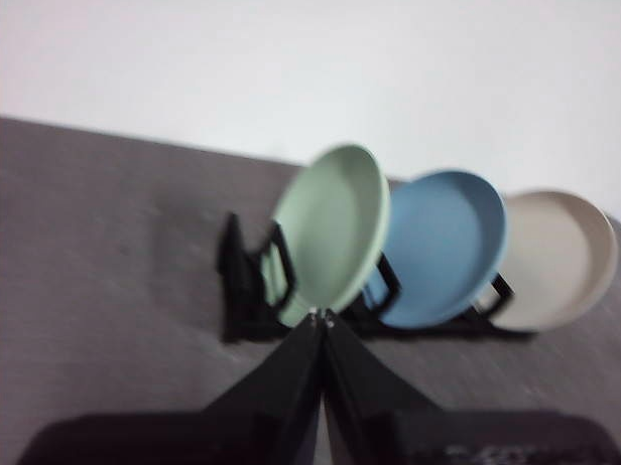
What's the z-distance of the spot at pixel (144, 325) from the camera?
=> 0.446 m
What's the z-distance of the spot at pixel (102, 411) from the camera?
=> 0.367 m
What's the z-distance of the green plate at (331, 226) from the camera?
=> 0.505 m
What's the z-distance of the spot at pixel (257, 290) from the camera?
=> 0.496 m
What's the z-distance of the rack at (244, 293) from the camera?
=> 0.416 m
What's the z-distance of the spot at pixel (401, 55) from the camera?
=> 0.743 m
